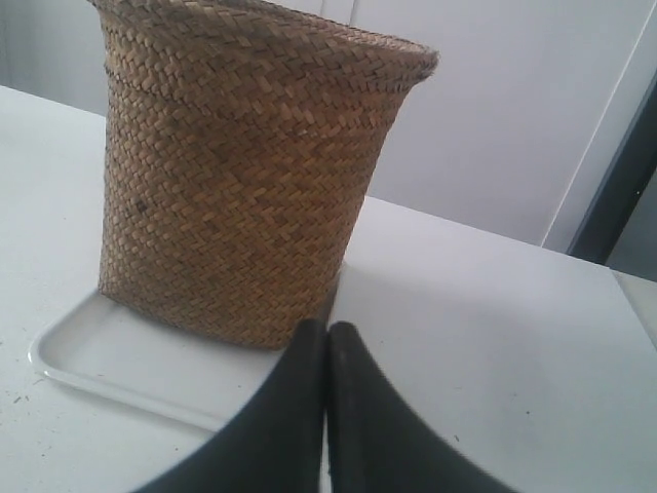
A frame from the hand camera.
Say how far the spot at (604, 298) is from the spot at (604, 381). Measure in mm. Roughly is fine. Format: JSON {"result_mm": 177}
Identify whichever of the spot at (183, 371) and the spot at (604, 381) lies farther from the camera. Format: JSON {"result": "spot at (604, 381)"}
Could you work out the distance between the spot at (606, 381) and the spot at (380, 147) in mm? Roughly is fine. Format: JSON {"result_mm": 298}
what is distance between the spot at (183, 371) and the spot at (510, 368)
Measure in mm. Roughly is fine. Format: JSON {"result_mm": 274}
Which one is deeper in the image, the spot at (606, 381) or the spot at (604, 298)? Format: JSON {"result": "spot at (604, 298)"}
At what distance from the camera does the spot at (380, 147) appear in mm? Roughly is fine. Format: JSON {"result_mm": 366}
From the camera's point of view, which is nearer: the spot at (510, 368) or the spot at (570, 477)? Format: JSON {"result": "spot at (570, 477)"}
